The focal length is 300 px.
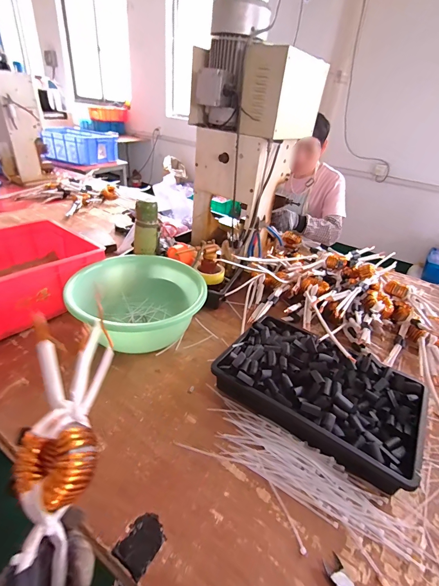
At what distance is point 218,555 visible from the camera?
0.386 metres

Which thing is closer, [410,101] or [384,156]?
[410,101]

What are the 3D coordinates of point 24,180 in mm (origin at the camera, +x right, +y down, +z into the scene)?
(-1065, -611, 1637)

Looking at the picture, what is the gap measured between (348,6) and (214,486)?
272.4cm

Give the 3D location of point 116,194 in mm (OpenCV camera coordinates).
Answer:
(-507, -484, 1482)

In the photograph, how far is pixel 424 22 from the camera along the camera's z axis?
1.839 m

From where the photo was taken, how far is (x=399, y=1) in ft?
5.867

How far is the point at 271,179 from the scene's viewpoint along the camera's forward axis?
3.048 feet

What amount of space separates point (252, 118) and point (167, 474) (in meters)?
0.835

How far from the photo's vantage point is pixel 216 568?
375 mm

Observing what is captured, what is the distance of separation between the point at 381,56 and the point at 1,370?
2.677 meters

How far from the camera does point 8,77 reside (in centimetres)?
139.0

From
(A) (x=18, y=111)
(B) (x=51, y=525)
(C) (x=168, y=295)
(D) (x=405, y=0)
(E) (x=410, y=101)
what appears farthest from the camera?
(E) (x=410, y=101)

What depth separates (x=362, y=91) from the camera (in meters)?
2.152

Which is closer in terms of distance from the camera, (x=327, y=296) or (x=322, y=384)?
(x=322, y=384)

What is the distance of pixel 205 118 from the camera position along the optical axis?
947mm

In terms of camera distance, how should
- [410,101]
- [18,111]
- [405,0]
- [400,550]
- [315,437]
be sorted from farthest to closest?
1. [410,101]
2. [405,0]
3. [18,111]
4. [315,437]
5. [400,550]

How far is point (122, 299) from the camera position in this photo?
82.2 centimetres

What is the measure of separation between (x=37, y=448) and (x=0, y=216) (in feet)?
3.936

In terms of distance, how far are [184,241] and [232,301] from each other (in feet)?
1.173

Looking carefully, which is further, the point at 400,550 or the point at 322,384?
the point at 322,384

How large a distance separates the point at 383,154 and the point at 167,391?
2.615 m

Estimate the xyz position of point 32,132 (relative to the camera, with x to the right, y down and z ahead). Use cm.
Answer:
(-97.1, -82.9, 155.7)
